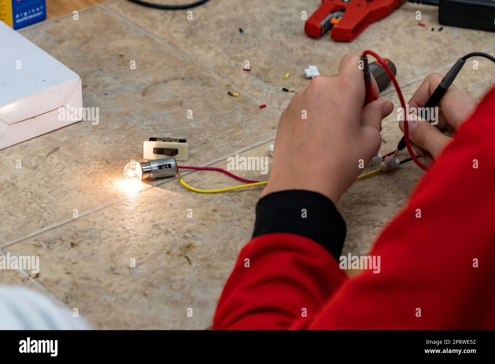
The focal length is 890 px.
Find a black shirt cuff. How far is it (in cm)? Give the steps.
Location: (302, 218)
Edge pixels: (256, 205), (344, 230)
Span in the image = sqrt((344 - 256)^2 + (230 - 205)^2) = 91 px
Real span: about 5.9 cm
Distance from the camera = focal length * real span / span in the image = 890 * 5.9 / 91 = 57.7 cm
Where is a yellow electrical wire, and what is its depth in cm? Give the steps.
Location: (250, 184)
Edge pixels: (186, 187), (382, 168)
Span in the image = sqrt((382 - 186)^2 + (187 - 168)^2) = 197 px
Real span: about 16.9 cm
Distance from the camera = focal length * real span / span in the image = 890 * 16.9 / 197 = 76.4 cm
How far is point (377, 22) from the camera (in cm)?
106.0
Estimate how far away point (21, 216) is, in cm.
73.9
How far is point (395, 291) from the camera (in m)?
0.451
